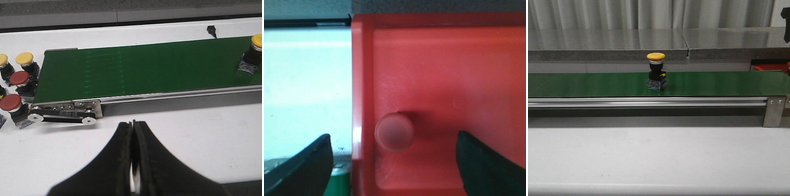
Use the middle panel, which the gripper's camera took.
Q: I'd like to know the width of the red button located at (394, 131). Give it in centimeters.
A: roughly 3.6 centimeters
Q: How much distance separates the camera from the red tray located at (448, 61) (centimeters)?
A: 27.4 centimeters or so.
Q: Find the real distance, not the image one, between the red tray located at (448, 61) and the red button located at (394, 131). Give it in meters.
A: Around 0.138 meters.
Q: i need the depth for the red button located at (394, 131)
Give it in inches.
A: Depth: 7.4 inches.
